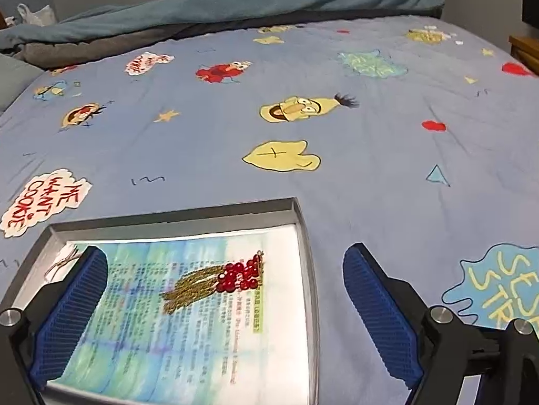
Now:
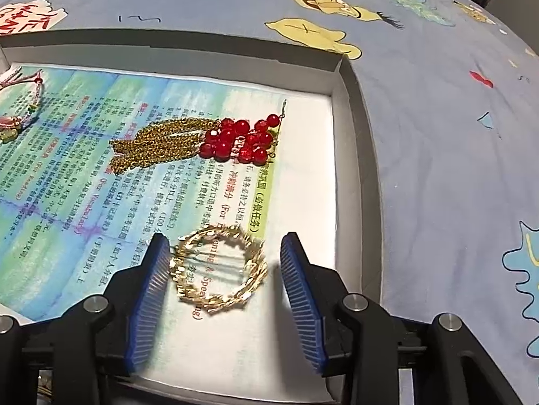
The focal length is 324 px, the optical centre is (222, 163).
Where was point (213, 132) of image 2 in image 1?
[222, 275]
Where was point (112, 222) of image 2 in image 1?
[175, 343]
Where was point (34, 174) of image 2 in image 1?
[116, 323]
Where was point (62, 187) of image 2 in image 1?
[138, 328]
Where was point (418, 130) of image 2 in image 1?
[367, 218]
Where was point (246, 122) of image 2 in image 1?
[241, 263]
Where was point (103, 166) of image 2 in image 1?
[160, 310]
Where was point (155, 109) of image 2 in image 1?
[182, 265]
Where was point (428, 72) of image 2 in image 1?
[380, 149]
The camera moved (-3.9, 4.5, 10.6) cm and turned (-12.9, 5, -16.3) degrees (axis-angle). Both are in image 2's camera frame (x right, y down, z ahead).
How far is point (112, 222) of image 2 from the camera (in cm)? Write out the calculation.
In image 1: (175, 343)
Lens distortion: too large to triangulate
Depth ≈ 14.6 cm
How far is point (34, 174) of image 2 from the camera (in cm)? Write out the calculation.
In image 1: (116, 323)
Lens distortion: too large to triangulate
Depth ≈ 16.2 cm
